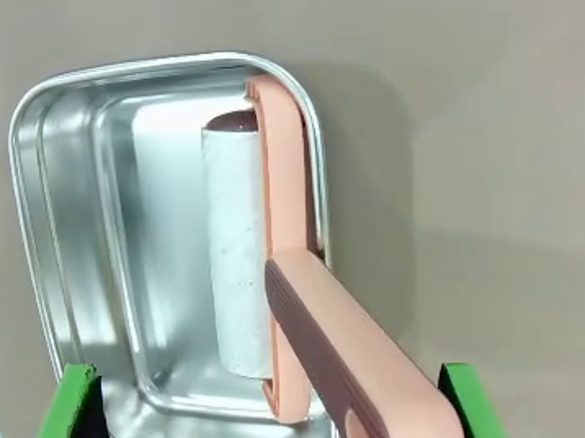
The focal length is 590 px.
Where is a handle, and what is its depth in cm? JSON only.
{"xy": [401, 430], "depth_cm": 10.7}
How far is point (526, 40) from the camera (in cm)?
21.3
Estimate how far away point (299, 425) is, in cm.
27.1
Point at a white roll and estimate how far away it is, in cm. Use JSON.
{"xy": [231, 149], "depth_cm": 20.6}
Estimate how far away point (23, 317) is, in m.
0.318
